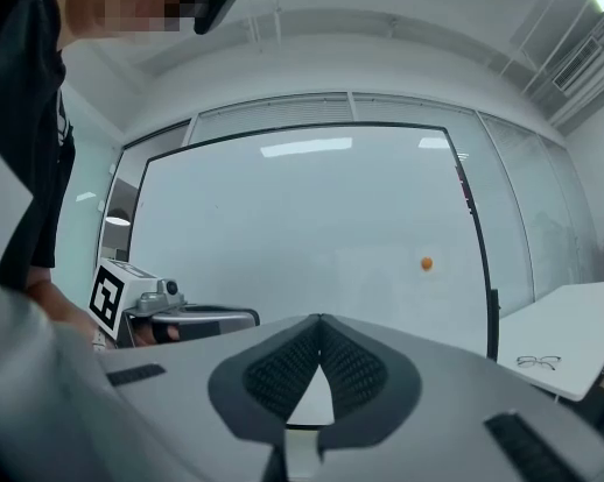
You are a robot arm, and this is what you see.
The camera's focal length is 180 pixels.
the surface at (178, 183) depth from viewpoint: 537mm
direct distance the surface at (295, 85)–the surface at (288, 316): 1384mm
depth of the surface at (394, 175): 441mm
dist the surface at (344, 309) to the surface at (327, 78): 1452mm
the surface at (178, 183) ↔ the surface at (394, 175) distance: 706mm
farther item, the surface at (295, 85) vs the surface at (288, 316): the surface at (295, 85)
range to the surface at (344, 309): 404mm
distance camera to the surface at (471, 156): 806mm
